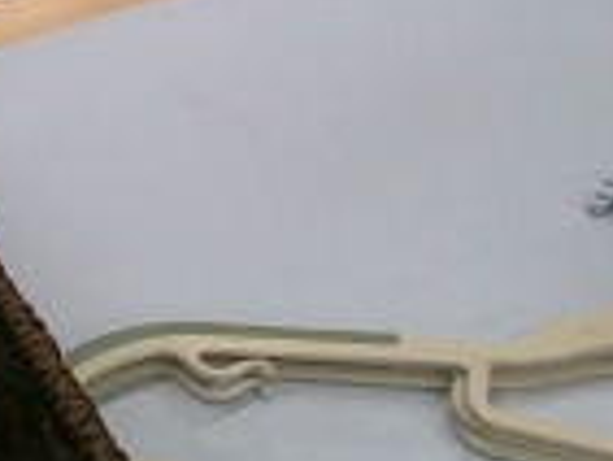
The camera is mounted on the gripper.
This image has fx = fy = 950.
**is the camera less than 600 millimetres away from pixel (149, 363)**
Yep.

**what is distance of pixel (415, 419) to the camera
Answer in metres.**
About 0.320 metres.

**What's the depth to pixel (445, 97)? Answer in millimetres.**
About 470 millimetres.

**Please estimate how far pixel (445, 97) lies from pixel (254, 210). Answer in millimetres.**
About 131 millimetres.

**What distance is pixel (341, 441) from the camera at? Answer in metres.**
About 0.311 metres.

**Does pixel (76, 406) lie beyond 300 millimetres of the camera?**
Nope.

